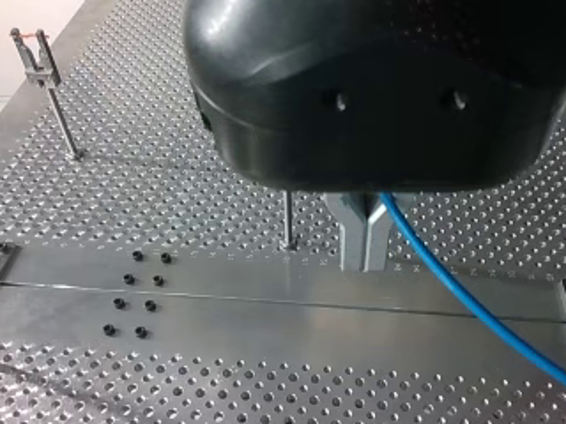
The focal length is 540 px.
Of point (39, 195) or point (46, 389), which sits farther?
point (39, 195)

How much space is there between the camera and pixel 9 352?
51.2cm

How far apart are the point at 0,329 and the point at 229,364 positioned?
0.727ft

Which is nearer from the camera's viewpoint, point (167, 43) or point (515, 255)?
point (515, 255)

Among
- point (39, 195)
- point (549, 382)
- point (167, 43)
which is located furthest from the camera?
point (167, 43)

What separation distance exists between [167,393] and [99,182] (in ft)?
0.970

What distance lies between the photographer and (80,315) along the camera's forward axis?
539 mm

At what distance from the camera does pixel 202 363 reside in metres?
0.498

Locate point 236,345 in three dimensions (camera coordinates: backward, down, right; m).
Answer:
(-0.511, 0.127, -0.044)

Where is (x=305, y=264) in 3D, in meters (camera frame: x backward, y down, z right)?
(-0.575, 0.056, 0.024)

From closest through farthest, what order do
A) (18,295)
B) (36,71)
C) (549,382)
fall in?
(549,382), (18,295), (36,71)

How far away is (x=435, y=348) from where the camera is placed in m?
0.502

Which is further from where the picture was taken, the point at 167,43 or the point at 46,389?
the point at 167,43

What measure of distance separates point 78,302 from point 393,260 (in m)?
0.325

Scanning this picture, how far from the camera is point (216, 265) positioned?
577 mm

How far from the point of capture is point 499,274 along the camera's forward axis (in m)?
0.559

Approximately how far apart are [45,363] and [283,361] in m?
0.217

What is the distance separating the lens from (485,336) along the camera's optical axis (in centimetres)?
50.8

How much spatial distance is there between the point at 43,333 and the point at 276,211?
0.882ft

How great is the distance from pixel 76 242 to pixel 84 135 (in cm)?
18.8

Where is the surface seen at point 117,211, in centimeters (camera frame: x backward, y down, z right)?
(-63.4, -0.1, -18.9)

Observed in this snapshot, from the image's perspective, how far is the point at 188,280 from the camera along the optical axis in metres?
0.565

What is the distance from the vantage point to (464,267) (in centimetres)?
56.7
